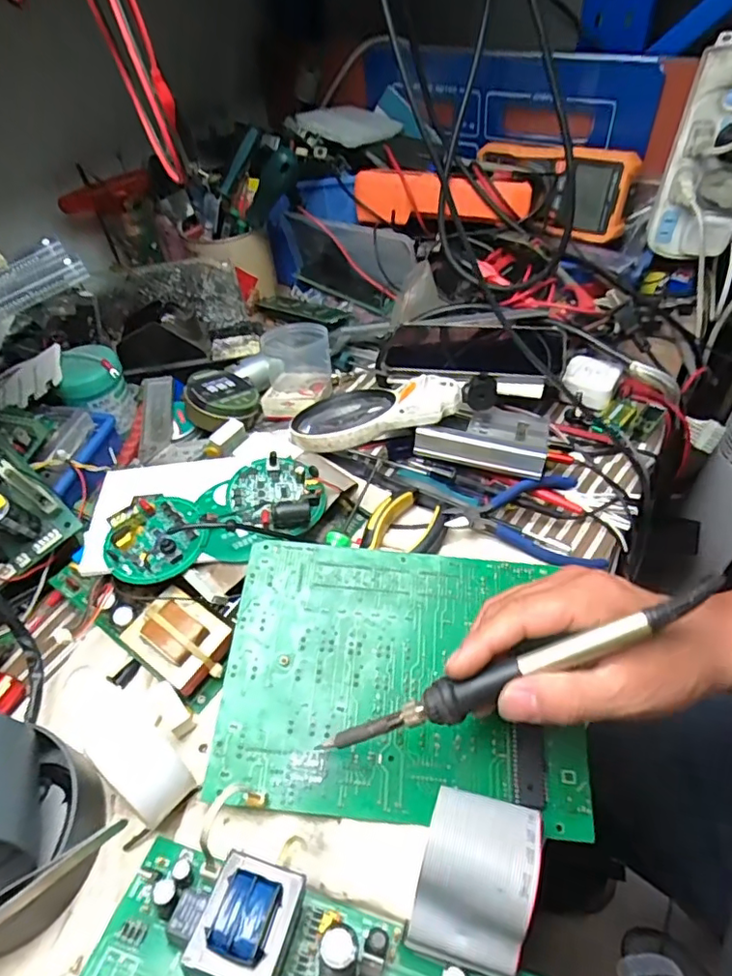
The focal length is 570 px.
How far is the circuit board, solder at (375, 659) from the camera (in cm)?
35.3
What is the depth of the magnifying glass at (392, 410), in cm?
48.4
